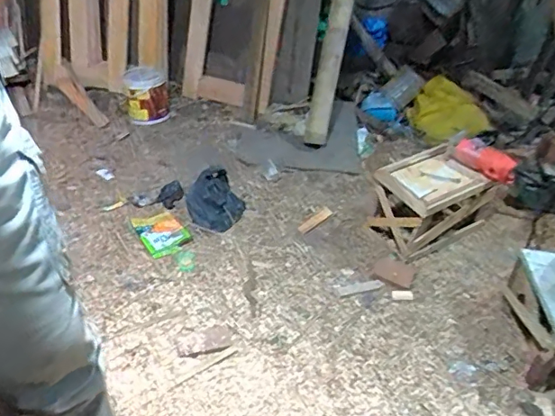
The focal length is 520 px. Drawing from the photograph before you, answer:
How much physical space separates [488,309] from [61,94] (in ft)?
6.50

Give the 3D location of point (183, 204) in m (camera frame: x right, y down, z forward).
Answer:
(-0.323, -0.011, 1.781)

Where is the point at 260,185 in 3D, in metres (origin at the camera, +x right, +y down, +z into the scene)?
(-0.064, -0.083, 1.976)

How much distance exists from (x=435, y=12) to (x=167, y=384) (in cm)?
231.0

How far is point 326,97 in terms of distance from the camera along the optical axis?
2.19 meters

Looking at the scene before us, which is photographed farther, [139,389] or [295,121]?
[295,121]

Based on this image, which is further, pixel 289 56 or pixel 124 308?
pixel 289 56

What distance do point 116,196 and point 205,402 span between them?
909mm

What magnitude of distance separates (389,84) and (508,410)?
1541 mm

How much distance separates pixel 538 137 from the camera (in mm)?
2321

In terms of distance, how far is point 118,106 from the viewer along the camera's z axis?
91.40 inches

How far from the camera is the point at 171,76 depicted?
2.44 metres

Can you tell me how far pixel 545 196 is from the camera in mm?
1969

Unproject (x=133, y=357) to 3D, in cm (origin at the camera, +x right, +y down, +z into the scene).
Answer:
(-35.2, 36.7, 126.5)

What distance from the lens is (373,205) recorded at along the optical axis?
183.5cm

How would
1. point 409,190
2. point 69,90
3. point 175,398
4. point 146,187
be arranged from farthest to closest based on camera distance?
point 69,90
point 146,187
point 409,190
point 175,398

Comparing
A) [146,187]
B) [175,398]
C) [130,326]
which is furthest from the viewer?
[146,187]

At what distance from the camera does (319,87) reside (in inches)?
87.78

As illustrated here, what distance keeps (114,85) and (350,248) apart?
1353 millimetres

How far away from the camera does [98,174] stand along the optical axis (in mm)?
1946

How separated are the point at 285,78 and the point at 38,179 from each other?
2.03 m

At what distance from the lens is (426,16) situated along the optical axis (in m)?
2.73
